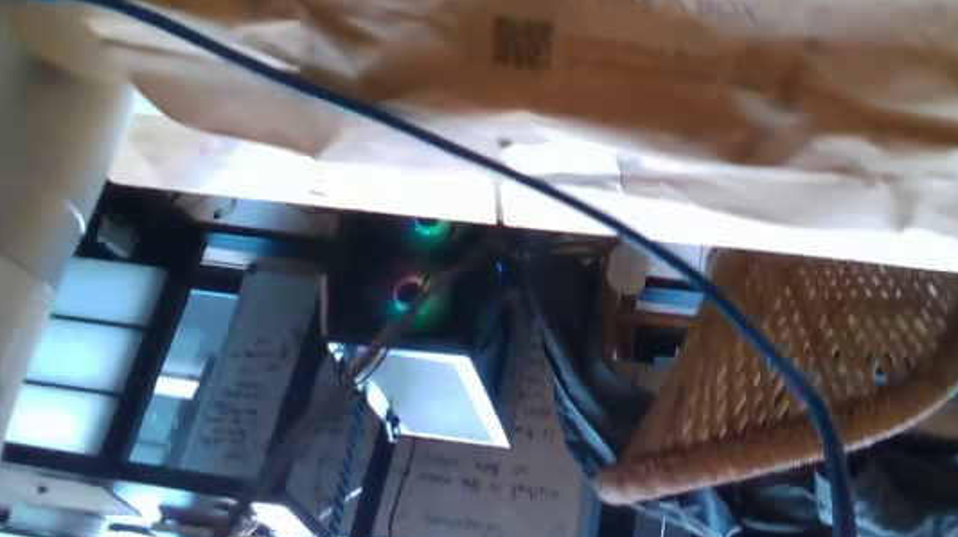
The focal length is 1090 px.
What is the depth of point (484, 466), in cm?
230.3
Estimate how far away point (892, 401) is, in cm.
110.5
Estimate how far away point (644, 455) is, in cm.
121.7
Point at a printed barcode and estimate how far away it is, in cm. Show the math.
Pixel: (522, 42)
Opposite edges: (494, 41), (551, 45)
Span in the image = √((551 − 494)² + (45 − 41)²) = 57 px
Real span ≈ 2.3 cm
Depth = focal length × real span / span in the image = 1090 × 2.3 / 57 = 44.0 cm
